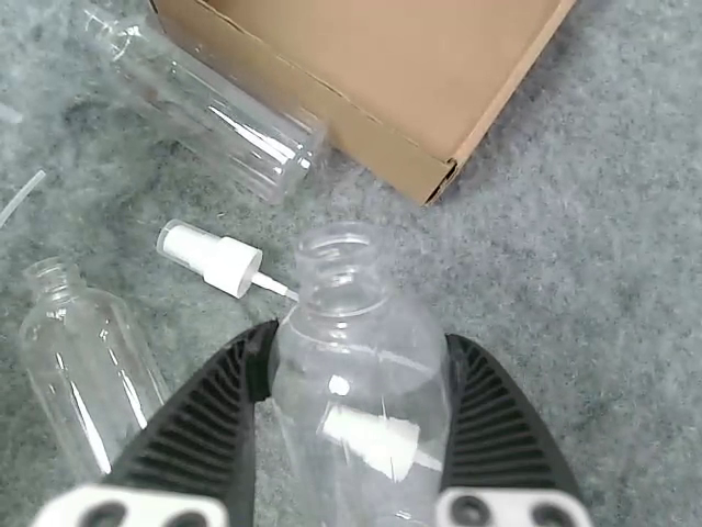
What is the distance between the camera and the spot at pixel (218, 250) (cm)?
21.7 cm.
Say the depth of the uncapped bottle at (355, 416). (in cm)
12.4 cm.
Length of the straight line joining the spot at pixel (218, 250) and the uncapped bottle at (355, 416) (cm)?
12.0 cm.
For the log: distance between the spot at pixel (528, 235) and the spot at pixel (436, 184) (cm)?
6.1 cm.
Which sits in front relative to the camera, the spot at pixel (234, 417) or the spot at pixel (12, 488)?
The spot at pixel (234, 417).
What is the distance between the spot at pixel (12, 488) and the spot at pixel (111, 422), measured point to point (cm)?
4.9 cm.
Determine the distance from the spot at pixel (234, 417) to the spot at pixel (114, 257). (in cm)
15.5 cm.
